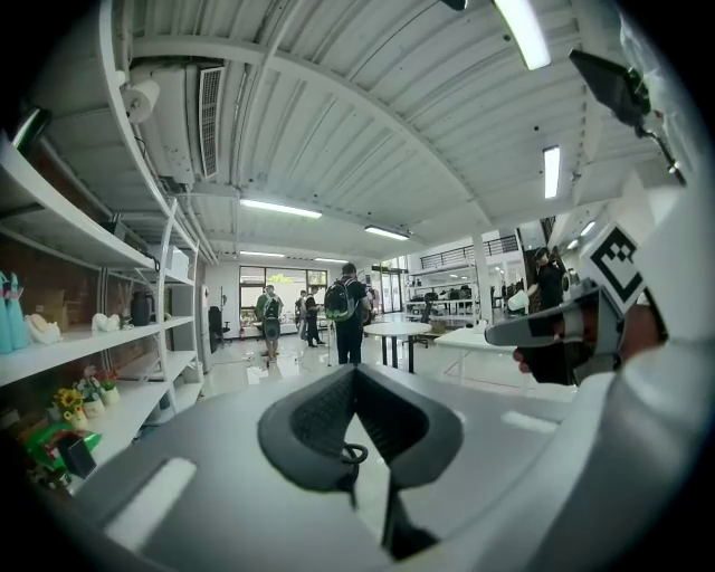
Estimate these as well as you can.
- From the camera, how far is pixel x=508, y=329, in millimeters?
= 142
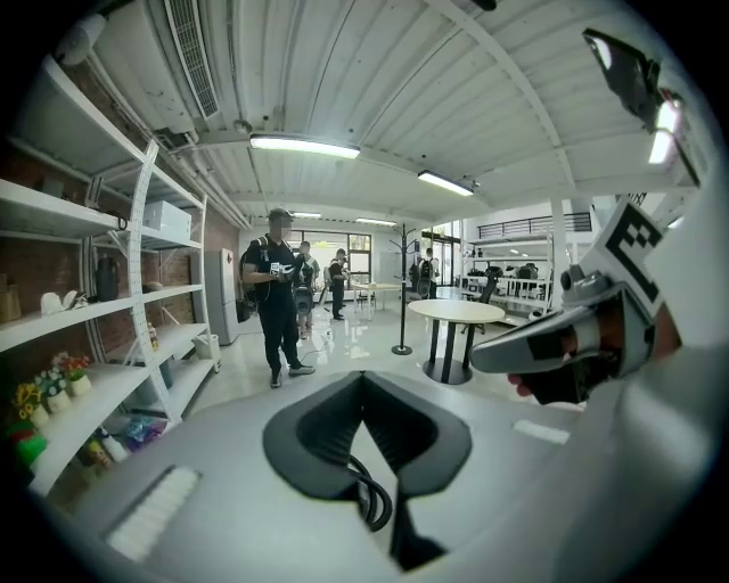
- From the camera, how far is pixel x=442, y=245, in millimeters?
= 5032
